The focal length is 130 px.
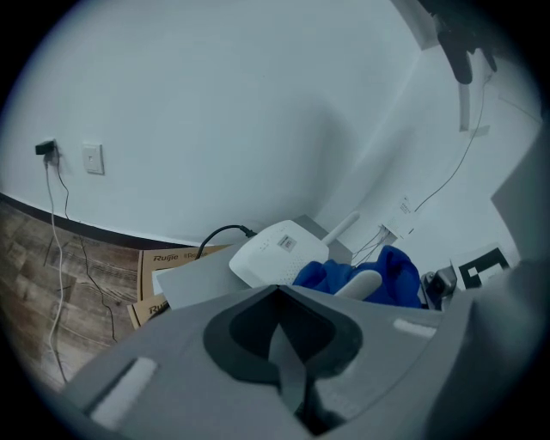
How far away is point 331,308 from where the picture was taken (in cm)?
6.2

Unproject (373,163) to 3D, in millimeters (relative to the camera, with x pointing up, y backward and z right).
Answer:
(213, -391, 360)

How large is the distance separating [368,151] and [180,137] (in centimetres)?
62.3

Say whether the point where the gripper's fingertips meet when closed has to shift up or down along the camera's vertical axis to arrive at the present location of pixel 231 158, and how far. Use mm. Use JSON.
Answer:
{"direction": "up", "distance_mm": 228}

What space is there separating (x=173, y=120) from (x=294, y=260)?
0.41 meters

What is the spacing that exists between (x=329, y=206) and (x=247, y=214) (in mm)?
346

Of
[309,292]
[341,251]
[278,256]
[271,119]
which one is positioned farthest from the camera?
[341,251]

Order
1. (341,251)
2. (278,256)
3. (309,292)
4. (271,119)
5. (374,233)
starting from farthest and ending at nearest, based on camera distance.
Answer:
(374,233), (341,251), (271,119), (278,256), (309,292)

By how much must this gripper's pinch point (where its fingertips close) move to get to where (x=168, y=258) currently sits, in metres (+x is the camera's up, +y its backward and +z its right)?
(-0.044, -0.163, -0.288)

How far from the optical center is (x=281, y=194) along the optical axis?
458 millimetres

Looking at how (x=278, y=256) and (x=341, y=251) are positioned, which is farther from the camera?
(x=341, y=251)

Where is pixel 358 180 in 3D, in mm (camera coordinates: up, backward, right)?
(158, -437, 318)

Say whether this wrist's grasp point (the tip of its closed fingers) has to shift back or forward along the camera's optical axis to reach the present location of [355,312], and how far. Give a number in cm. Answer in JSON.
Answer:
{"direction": "back", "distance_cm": 5.6}

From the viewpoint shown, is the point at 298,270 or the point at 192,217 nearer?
the point at 298,270

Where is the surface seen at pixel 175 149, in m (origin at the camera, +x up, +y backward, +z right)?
(0.187, -0.262, -0.260)

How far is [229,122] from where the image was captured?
268 millimetres

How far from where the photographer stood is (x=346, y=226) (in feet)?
0.88

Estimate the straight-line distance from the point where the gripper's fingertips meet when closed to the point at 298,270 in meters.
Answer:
0.09

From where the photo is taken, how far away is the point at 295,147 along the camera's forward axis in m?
0.36

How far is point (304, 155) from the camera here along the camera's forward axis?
1.252 feet

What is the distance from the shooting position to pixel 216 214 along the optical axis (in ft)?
1.41

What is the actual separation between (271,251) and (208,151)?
30.6 cm

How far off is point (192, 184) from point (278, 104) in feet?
1.07

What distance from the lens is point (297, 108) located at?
0.931ft

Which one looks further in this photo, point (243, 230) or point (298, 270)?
point (243, 230)

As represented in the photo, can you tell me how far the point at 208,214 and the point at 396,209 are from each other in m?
0.91

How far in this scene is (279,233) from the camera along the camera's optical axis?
9.27 inches
